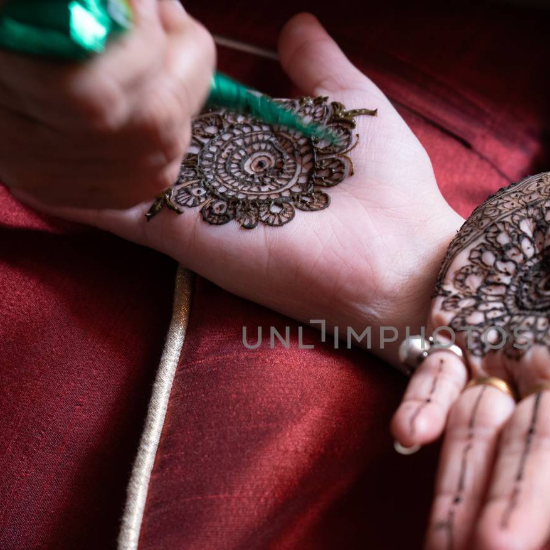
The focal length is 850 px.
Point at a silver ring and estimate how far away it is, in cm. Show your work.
Location: (424, 349)
Edges: (399, 354), (459, 346)
Size in pixels = √((459 − 399)² + (354 − 346)²) = 61 px
Physical size ≈ 2.0 cm
Distance from the camera = focal length × physical size / size in pixels = 850 × 2.0 / 61 = 27.9 cm
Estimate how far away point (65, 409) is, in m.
0.324
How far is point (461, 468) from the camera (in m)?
0.247
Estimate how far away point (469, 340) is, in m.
0.283
